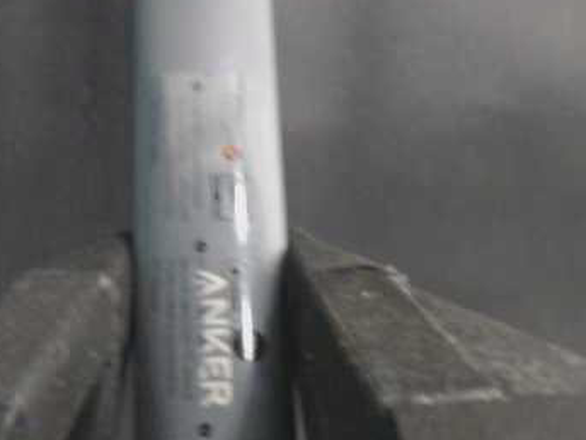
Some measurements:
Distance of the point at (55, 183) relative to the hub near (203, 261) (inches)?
4.1 inches
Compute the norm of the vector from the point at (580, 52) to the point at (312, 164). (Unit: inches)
2.8 inches
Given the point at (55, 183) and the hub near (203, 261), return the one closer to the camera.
the hub near (203, 261)
